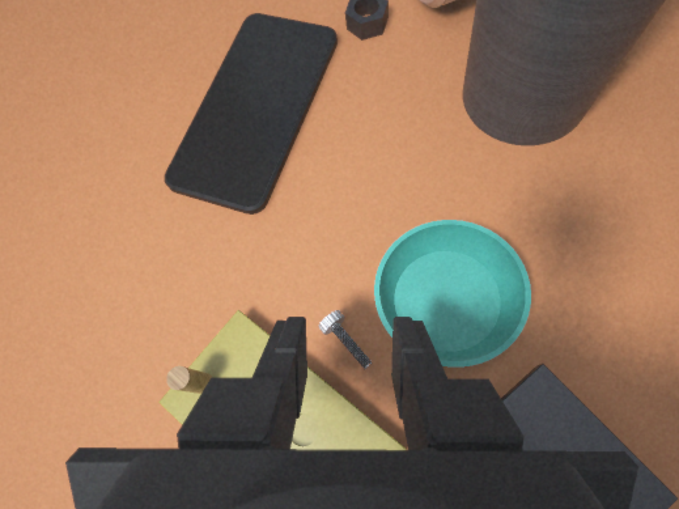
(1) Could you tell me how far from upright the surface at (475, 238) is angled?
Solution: 19°
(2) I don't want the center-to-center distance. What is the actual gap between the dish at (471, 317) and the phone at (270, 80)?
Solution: 8.3 centimetres
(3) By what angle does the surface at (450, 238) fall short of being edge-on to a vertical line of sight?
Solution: 25°
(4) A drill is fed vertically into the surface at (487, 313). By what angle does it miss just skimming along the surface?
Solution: 90°
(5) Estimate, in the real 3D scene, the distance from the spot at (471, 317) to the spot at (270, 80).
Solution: 19.7 centimetres
